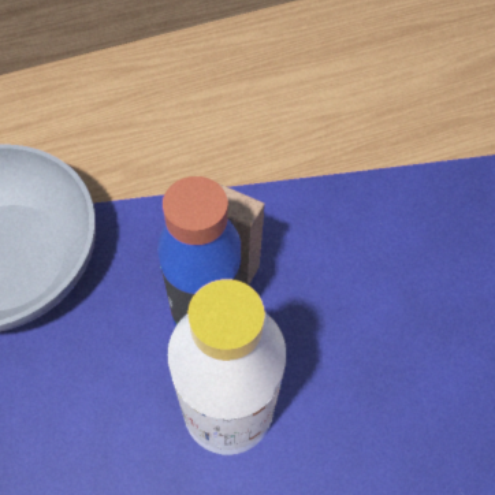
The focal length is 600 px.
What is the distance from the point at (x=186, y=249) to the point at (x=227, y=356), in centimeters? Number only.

7.2

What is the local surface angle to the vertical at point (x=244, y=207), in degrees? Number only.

90

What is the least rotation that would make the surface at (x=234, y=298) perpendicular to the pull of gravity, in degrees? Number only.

0

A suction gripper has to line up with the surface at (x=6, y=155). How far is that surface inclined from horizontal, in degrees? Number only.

78

